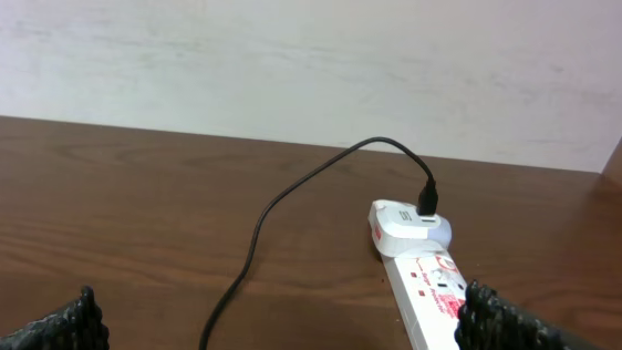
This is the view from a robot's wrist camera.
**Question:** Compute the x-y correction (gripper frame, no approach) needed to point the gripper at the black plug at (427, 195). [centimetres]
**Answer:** right: 14.2 / down: 6.7

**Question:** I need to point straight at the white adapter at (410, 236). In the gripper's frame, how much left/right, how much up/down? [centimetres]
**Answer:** right: 12.3 / down: 9.9

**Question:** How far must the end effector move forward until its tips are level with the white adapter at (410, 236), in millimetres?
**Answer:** 216

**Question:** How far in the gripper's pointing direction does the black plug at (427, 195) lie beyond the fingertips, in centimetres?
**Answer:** 23.9

